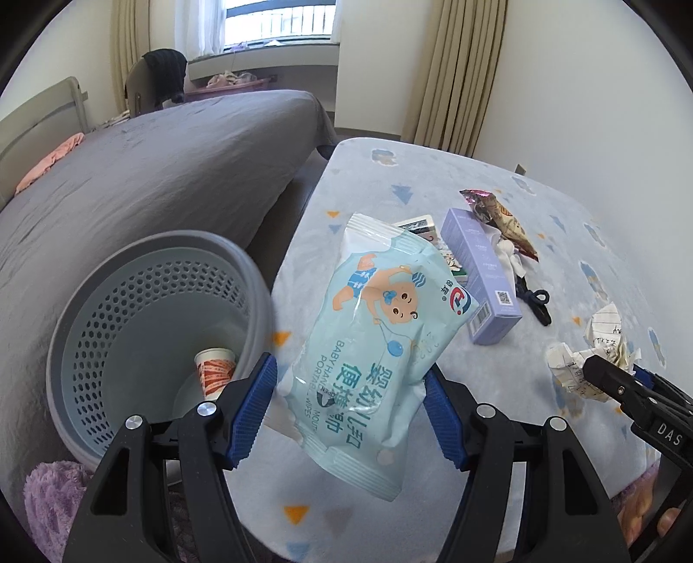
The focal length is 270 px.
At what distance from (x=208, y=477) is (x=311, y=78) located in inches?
104.70

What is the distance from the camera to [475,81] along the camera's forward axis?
1.180m

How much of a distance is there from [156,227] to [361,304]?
393 mm

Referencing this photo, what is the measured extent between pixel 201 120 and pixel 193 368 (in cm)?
66.5

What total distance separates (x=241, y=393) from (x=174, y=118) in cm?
106.4

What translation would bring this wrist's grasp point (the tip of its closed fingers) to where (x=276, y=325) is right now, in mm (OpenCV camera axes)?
(-58, -6, 81)

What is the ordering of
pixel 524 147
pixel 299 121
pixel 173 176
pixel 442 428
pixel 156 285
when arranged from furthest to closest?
pixel 524 147 > pixel 299 121 > pixel 173 176 > pixel 156 285 > pixel 442 428

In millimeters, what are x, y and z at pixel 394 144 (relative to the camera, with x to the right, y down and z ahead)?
(104, -323, 522)

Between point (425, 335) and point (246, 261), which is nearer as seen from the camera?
point (425, 335)

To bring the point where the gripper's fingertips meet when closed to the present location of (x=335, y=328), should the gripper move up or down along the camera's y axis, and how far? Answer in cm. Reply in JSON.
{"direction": "up", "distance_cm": 2.1}

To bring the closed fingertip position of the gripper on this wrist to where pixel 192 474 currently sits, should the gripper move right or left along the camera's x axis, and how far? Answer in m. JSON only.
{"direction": "left", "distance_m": 0.037}

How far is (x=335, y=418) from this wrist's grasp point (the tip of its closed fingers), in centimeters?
4.4

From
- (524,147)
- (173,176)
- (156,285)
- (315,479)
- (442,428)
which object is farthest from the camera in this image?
(524,147)

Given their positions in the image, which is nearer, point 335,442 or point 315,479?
point 335,442

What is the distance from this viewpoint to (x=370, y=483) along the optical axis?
8.7 cm

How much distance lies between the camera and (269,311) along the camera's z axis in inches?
8.10

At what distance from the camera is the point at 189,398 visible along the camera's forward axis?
0.368 metres

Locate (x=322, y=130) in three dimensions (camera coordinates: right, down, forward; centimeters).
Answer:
(-11.0, -68.8, 99.1)

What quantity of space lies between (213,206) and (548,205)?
713 mm

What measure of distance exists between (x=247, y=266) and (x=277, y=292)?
1.43 inches

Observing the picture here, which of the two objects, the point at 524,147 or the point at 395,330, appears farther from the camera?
the point at 524,147

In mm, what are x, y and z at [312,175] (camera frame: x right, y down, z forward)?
(-194, -630, 1351)

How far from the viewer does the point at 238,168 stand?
1.687 feet

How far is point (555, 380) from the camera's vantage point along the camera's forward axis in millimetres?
191

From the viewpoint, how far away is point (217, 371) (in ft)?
1.174

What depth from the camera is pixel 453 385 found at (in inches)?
3.51

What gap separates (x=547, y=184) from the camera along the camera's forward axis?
2.717ft
